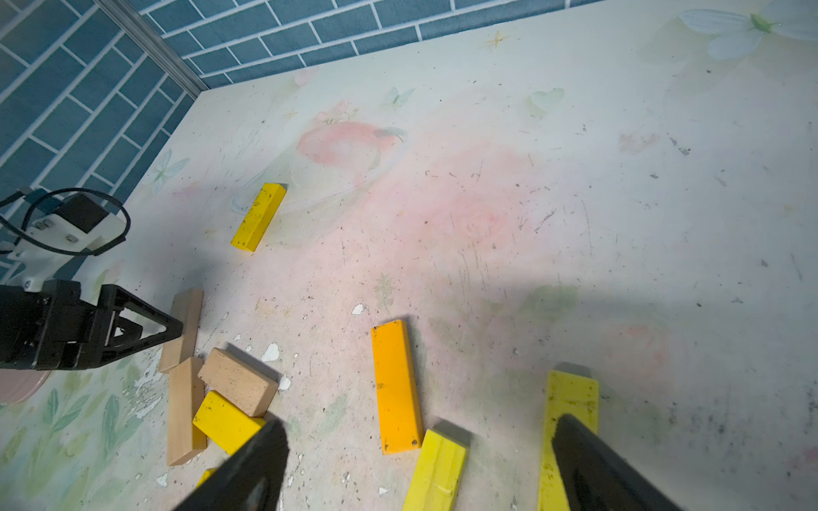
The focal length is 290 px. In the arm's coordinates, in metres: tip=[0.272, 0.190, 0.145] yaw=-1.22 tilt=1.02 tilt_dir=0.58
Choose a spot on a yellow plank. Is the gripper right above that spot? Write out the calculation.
Yellow plank: at (571, 398)
Where the gripper would land: (477, 433)
Error right in the image ≈ 0.064 m
Error up in the image ≈ 0.019 m
Image right, in the arm's axes = (cos(yaw), sin(yaw)) = (cos(-1.22), sin(-1.22)) = (0.344, -0.939)
Image up, in the arm's axes = (-sin(yaw), cos(yaw)) = (0.939, 0.344)
Move = error right × image right + error up × image up = 0.064 × (0.344, -0.939) + 0.019 × (0.939, 0.344) = (0.040, -0.054) m
Goal = tip + move = (0.272, 0.190) + (0.040, -0.054) = (0.312, 0.136) m
Length of the move = √(0.040² + (-0.054)²) = 0.067 m
Lined up (within 0.02 m)? 0.067 ≥ 0.02, so no
